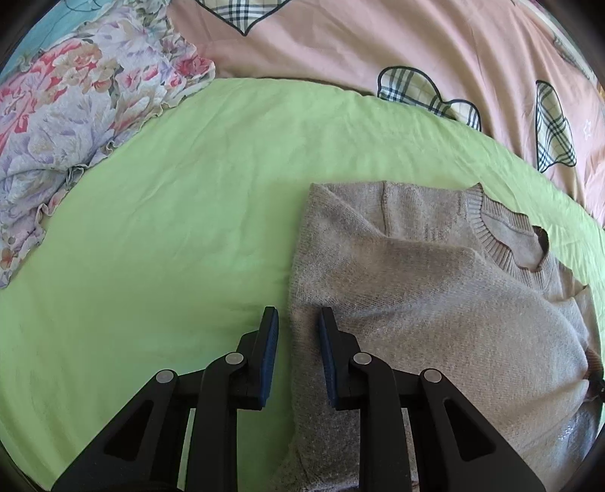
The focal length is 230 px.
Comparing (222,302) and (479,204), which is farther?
(479,204)

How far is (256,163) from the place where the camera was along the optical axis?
17.7 centimetres

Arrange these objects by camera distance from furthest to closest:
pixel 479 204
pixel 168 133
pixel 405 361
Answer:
pixel 168 133
pixel 479 204
pixel 405 361

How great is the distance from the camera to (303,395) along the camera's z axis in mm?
91

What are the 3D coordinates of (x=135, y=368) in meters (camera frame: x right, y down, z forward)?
(-0.088, 0.063, 0.092)

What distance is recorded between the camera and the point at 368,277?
12.6 cm

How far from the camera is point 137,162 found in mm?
183

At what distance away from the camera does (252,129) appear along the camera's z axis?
200 mm

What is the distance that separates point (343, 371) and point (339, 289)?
0.179 feet

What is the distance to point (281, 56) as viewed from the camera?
0.242 metres

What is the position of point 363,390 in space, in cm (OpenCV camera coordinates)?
(2.1, 4.4, 6.2)

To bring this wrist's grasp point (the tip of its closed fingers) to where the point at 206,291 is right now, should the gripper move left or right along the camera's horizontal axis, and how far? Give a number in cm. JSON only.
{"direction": "left", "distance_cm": 5.2}

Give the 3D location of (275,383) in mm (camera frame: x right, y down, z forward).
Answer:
(-11, 64, 101)

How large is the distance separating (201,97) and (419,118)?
30.3 centimetres

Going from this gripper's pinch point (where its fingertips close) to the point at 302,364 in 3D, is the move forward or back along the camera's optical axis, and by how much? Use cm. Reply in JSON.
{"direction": "back", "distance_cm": 3.1}

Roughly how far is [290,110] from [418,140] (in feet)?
0.511

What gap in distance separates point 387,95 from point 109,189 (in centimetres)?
37.8

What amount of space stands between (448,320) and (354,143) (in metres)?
0.175

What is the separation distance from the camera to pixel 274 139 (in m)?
0.193

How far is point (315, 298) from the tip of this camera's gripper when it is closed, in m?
0.019

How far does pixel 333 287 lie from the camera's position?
0.122m

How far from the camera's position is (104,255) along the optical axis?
128 mm

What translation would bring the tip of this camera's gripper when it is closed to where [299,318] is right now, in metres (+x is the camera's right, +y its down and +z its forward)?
(0.001, -0.002, -0.017)

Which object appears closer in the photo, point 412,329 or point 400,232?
point 412,329

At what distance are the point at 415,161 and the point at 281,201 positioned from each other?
5.98 inches

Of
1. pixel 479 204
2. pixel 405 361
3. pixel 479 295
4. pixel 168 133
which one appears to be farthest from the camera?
pixel 168 133

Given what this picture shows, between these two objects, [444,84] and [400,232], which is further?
[444,84]
